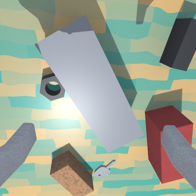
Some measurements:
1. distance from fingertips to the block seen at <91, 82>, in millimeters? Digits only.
65
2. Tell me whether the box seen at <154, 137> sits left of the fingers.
nope
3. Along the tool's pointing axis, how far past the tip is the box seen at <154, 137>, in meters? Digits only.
0.103
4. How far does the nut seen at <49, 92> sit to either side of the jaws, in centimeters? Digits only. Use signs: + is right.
-6.8
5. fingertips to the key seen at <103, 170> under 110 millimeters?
nope
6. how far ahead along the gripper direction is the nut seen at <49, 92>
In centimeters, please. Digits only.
10.6
